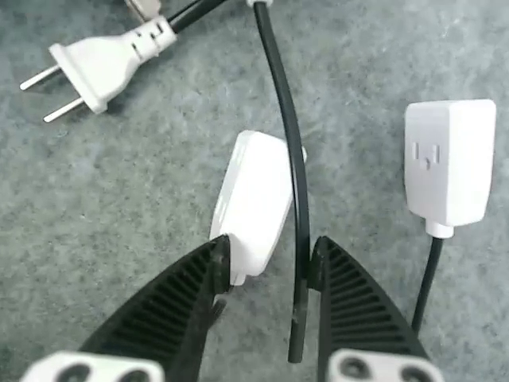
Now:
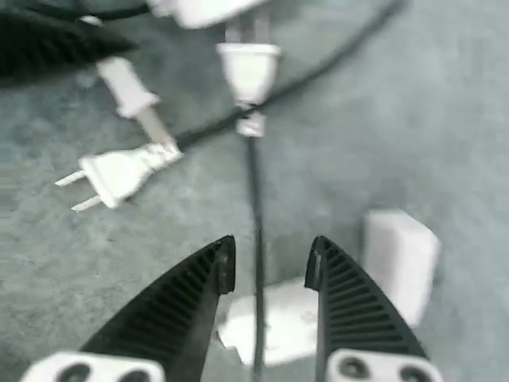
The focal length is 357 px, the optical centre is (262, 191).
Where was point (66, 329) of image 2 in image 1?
[50, 296]
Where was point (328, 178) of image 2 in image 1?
[355, 67]
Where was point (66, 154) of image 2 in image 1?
[29, 57]
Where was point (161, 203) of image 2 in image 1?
[156, 113]
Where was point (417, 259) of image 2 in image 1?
[484, 135]
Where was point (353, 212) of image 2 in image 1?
[389, 108]
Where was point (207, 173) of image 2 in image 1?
[209, 70]
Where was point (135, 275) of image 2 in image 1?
[134, 213]
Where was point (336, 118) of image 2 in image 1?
out of view
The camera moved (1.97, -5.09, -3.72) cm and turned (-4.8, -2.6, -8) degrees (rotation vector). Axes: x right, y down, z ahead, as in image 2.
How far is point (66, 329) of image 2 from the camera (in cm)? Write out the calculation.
Match in image 1: (50, 296)
Lens distortion: small
Corrected for the turn = (50, 296) rotated by (4.8, 2.6, 8) degrees = (65, 234)
Parallax in y = 234 − 329 = -95 px
Pixels from centre = 234 − 191 = 43 px
Depth = (focal length × move down − pixels from centre × move ahead) ÷ parallax = (357 × (-5.09) − 43 × (-3.72)) ÷ (-95) = (-1817.13 − (-159.96)) ÷ (-95) = -1657.17 ÷ (-95) = 17.4 cm
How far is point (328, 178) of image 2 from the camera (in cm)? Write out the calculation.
Match in image 1: (355, 67)
Lens distortion: small
Corrected for the turn = (355, 67) rotated by (4.8, 2.6, 8) degrees = (395, 47)
Parallax in y = 47 − 178 = -131 px
Pixels from centre = 47 − 191 = -144 px
Depth = (focal length × move down − pixels from centre × move ahead) ÷ parallax = (357 × (-5.09) − (-144) × (-3.72)) ÷ (-131) = (-1817.13 − 535.68) ÷ (-131) = -2352.81 ÷ (-131) = 18.0 cm
